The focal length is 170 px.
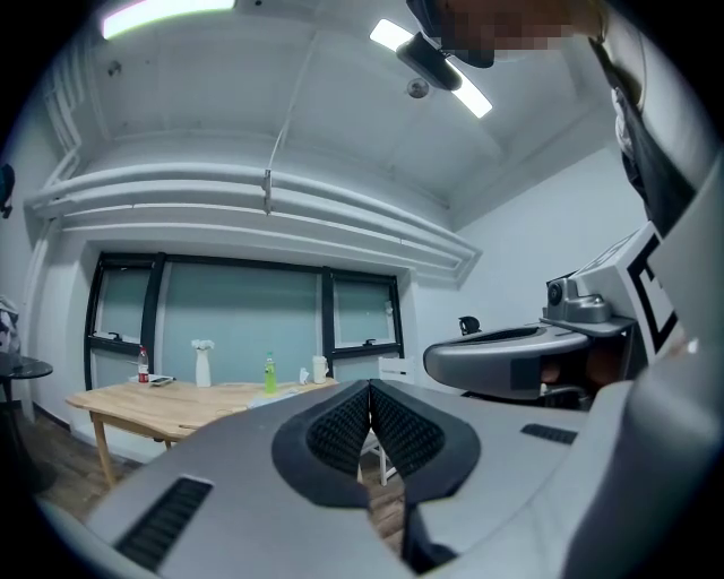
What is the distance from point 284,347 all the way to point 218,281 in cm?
90.3

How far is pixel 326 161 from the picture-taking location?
5.703ft

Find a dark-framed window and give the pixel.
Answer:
(238, 317)

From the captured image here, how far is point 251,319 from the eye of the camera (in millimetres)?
1407

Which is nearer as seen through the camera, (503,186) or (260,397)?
(260,397)

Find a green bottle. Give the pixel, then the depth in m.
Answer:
[268, 372], 0.844 m

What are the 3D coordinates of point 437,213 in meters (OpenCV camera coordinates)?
(1.200, -1.265, 2.450)

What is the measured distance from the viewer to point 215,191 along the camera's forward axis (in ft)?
2.827

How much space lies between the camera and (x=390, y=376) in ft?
4.438

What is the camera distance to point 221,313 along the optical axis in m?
1.286

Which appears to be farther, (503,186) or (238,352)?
(503,186)

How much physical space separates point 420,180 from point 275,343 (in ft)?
9.519

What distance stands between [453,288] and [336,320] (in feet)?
5.629

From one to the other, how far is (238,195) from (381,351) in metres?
1.946

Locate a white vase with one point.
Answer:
[204, 365]

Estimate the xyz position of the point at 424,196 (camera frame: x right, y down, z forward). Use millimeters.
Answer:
(1011, -1552, 2445)

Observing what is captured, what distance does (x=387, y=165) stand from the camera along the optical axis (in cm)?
203.8

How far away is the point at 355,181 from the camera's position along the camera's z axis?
6.039 ft

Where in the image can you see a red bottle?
[140, 365]

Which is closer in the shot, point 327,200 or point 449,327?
point 327,200

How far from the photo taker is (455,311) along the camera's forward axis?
219.4 cm
